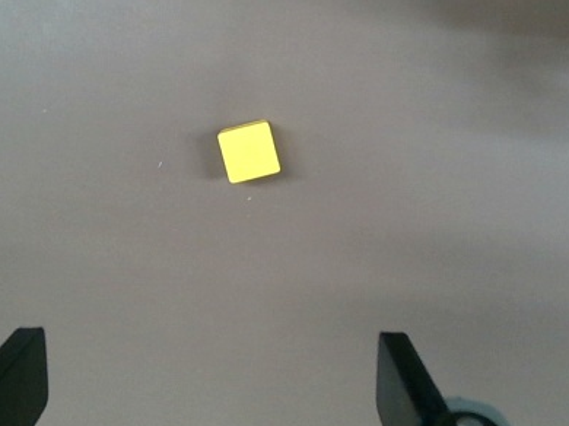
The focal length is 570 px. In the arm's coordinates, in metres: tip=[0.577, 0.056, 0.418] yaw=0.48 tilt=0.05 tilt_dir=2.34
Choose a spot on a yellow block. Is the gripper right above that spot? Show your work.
Yellow block: at (248, 152)
Spot straight below the gripper: (245, 177)
Offset right in the image ≈ 0.004 m
Offset up in the image ≈ 0.024 m
Image right, in the arm's axes = (cos(yaw), sin(yaw)) = (cos(0.48), sin(0.48)) = (0.887, 0.462)
Image up, in the arm's axes = (-sin(yaw), cos(yaw)) = (-0.462, 0.887)
Move = offset right · image right + offset up · image up = 0.004 · (0.887, 0.462) + 0.024 · (-0.462, 0.887) = (-0.008, 0.023) m
Target = tip + move = (0.577, 0.056) + (-0.008, 0.023) = (0.569, 0.079) m
Distance to move = √((-0.008)² + 0.023²) = 0.024 m
Lined up (within 0.02 m)? 0.024 ≥ 0.02, so no
